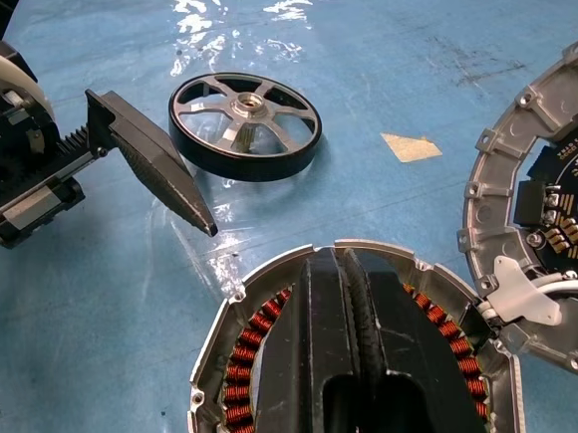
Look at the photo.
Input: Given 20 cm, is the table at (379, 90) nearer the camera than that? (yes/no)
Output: No.
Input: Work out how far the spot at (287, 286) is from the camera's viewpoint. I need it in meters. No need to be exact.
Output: 0.14 m.
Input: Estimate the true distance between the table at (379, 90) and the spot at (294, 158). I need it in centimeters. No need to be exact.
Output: 10 cm.
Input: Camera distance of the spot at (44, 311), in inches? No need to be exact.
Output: 7 in.
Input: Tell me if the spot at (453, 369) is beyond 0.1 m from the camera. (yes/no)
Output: No.
